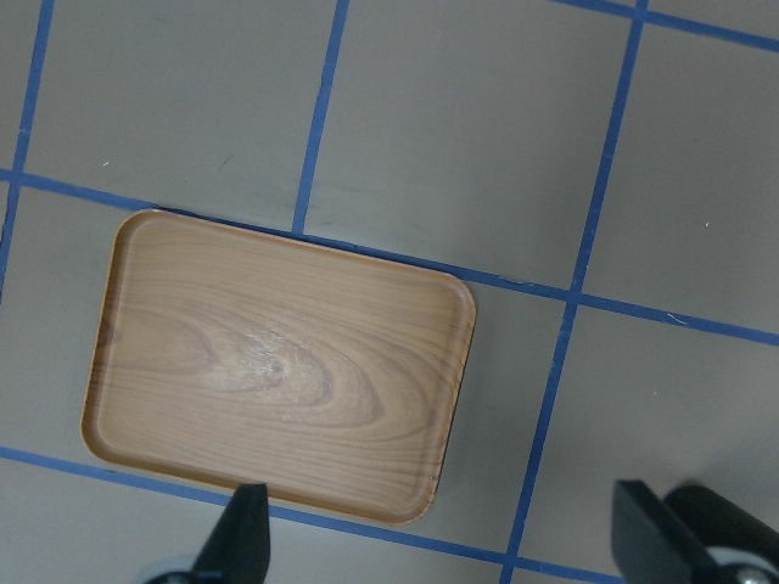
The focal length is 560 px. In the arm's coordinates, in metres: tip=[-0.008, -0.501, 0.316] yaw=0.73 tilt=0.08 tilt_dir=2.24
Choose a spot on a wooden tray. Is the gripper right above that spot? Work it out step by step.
Wooden tray: at (293, 365)
Going straight down, the gripper lands at: (408, 348)
Offset right in the picture ≈ -0.101 m
Offset up in the picture ≈ -0.013 m
Picture right, in the arm's axes = (cos(yaw), sin(yaw)) = (cos(0.73), sin(0.73)) = (0.745, 0.667)
Picture up, in the arm's axes = (-sin(yaw), cos(yaw)) = (-0.667, 0.745)
Move = offset right · picture right + offset up · picture up = -0.101 · (0.745, 0.667) + (-0.013) · (-0.667, 0.745) = (-0.067, -0.077) m
Target = tip + move = (-0.008, -0.501) + (-0.067, -0.077) = (-0.075, -0.578) m
Distance to move = √((-0.067)² + (-0.077)²) = 0.102 m
Lined up (within 0.02 m)? 0.102 ≥ 0.02, so no
